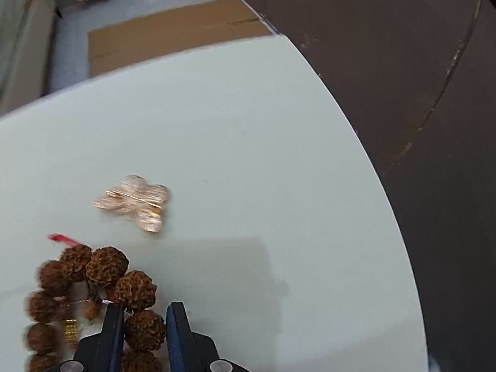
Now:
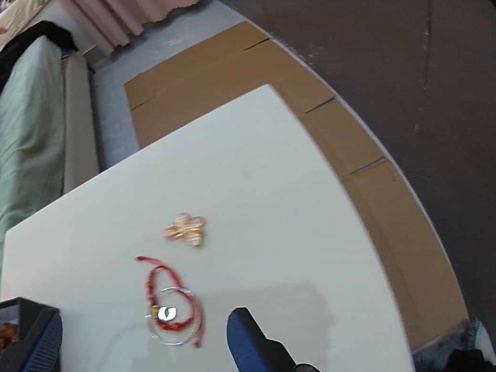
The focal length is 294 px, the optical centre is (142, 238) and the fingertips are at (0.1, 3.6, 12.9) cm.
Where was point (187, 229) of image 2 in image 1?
[139, 202]
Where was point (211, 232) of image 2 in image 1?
[176, 215]
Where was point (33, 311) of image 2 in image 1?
out of view
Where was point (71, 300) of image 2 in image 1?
out of view
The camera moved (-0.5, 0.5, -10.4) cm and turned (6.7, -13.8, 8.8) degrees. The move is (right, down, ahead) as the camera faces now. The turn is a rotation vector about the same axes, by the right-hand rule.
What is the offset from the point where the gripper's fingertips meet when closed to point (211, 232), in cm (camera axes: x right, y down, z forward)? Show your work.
In image 1: (176, 215)
Lens distortion: small
Corrected for the turn = (176, 215) rotated by (-6.7, 13.8, -8.8) degrees = (249, 238)
Shift in x = 249 - 211 = 38 px
Pixels from centre = 249 - 142 = 107 px
Depth = (focal length * move right - pixels from centre * move ahead) / shift = (294 * (-0.5) - 107 * (-10.4)) / 38 = (-147 - (-1112.8)) / 38 = 965.8 / 38 = 25.4 cm
Right of the camera ~ 6.1 cm
Down from the camera ~ -0.5 cm
Offset = (right, down, depth) - fingertips = (6.1, -0.5, 25.4) - (0.1, 3.6, 12.9) = (6.0, -4.1, 12.5) cm
Would closing now pinch that exact spot? no
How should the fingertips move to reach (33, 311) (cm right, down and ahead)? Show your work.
In image 1: out of view, so can't triangulate
Depth ~ 28.3 cm
Right of the camera ~ -11.4 cm
Down from the camera ~ 7.7 cm
Offset = (right, down, depth) - fingertips = (-11.4, 7.7, 28.3) - (0.1, 3.6, 12.9) = (-11.5, 4.1, 15.4) cm
Would closing now pinch that exact spot? no
